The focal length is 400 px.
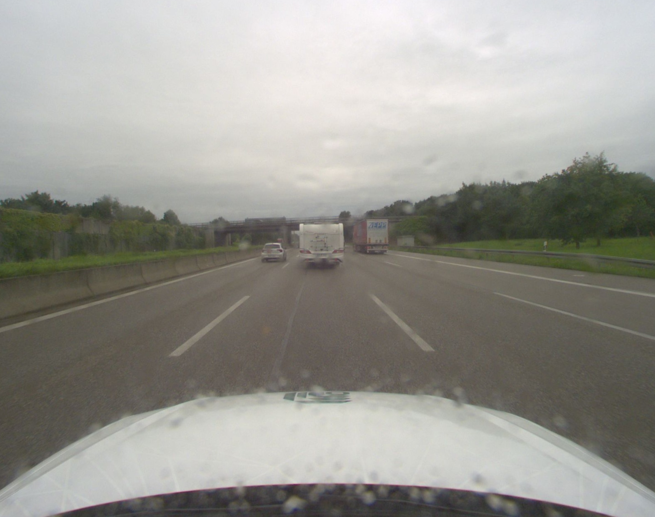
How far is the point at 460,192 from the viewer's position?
78427 mm

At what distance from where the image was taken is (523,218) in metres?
64.3

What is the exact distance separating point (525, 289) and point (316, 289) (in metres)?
6.28

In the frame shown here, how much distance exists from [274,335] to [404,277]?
1109cm

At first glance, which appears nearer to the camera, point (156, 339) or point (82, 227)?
point (156, 339)

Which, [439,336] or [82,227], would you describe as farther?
[82,227]

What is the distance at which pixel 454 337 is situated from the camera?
6446 millimetres

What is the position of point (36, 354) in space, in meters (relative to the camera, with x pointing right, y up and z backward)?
(-4.06, -1.32, -5.52)

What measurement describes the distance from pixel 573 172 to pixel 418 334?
46.7 m

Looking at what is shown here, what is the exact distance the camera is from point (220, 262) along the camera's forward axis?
26.8m

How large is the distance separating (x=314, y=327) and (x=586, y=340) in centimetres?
416

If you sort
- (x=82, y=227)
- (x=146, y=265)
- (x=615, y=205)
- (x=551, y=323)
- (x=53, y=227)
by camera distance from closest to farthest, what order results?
(x=551, y=323), (x=146, y=265), (x=615, y=205), (x=53, y=227), (x=82, y=227)

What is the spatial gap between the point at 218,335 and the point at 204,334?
0.31 m

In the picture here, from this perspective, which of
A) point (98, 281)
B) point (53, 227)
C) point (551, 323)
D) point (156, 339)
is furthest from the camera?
point (53, 227)

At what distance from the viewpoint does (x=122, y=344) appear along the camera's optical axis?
5986 millimetres

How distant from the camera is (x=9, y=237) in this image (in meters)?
40.7

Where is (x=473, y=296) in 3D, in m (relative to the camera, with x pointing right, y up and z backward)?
(3.88, -0.98, -11.03)

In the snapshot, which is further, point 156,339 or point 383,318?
point 383,318

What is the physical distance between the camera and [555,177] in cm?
3766

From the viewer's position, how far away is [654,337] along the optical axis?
636 centimetres

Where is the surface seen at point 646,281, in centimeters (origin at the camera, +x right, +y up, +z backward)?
(1082, -73, -1431)

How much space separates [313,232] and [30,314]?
1413cm

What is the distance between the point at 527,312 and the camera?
28.0 feet
